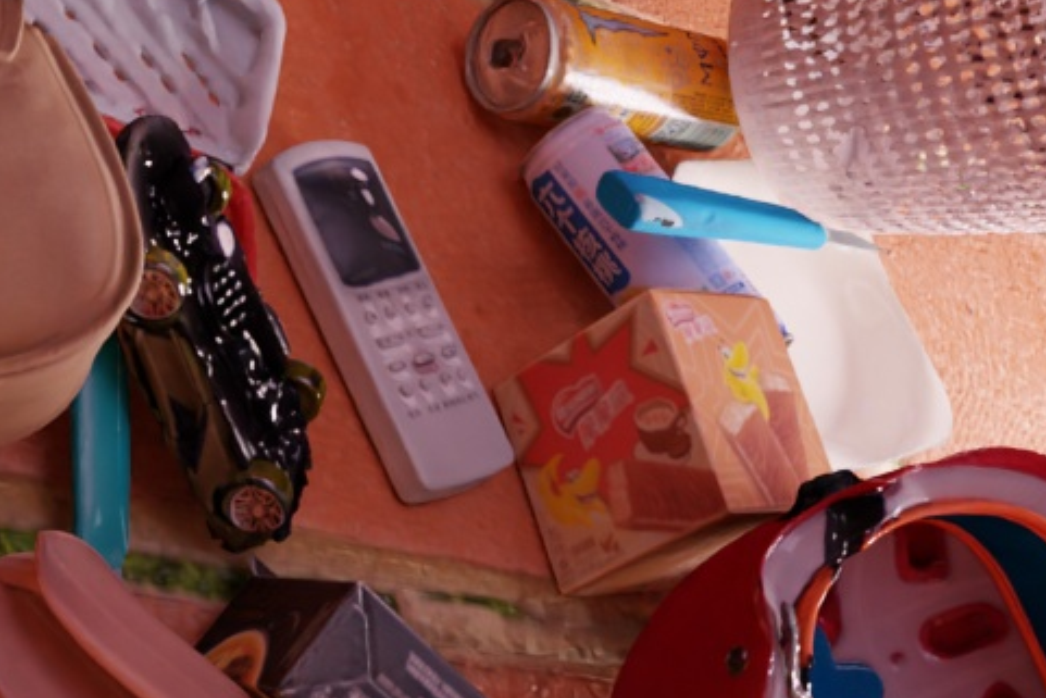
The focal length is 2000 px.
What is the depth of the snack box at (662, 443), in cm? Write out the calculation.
Edges: (523, 488), (800, 385)
Real span across the view ~ 11.8 cm
Apparent span = sqrt((800 - 523)**2 + (488 - 385)**2) = 296 px
Depth = focal length * real span / apparent span = 2000 * 11.8 / 296 = 79.7 cm
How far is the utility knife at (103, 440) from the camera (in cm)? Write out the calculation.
Edges: (111, 340), (117, 571)
Real span across the view ~ 7.5 cm
Apparent span = sqrt((117 - 111)**2 + (571 - 340)**2) = 231 px
Depth = focal length * real span / apparent span = 2000 * 7.5 / 231 = 64.9 cm
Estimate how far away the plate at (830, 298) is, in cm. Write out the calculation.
Edges: (738, 160), (903, 465)
Real span across the view ~ 16.7 cm
Apparent span = sqrt((903 - 738)**2 + (465 - 160)**2) = 347 px
Depth = focal length * real span / apparent span = 2000 * 16.7 / 347 = 96.3 cm
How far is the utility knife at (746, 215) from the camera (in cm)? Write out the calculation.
Edges: (598, 202), (868, 241)
Real span across the view ~ 11.9 cm
Apparent span = sqrt((868 - 598)**2 + (241 - 202)**2) = 273 px
Depth = focal length * real span / apparent span = 2000 * 11.9 / 273 = 87.2 cm
